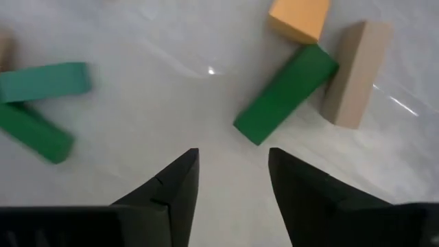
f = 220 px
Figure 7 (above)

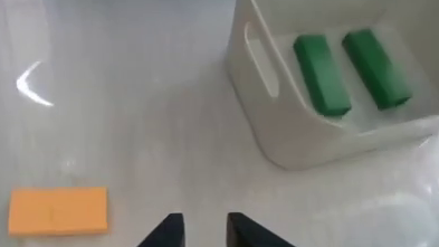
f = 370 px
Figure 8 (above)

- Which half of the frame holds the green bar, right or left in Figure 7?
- Left.
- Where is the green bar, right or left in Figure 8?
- Right.
